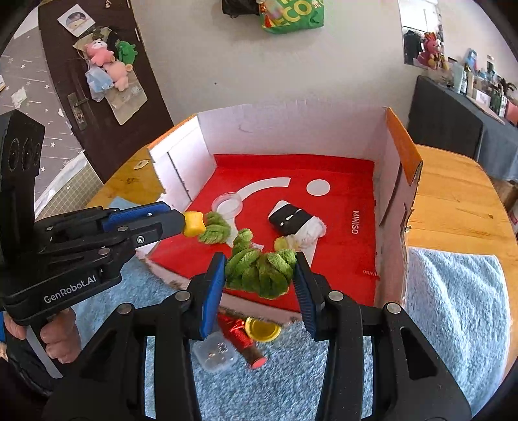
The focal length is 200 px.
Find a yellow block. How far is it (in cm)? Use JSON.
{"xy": [193, 223], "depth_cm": 15.3}
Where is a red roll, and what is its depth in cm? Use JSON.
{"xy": [243, 343], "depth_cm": 12.9}
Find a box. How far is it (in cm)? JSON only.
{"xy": [401, 155], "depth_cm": 13.4}
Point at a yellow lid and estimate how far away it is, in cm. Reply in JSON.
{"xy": [262, 329], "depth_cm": 15.1}
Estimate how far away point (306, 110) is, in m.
0.23
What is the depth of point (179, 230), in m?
0.14
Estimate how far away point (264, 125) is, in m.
0.27
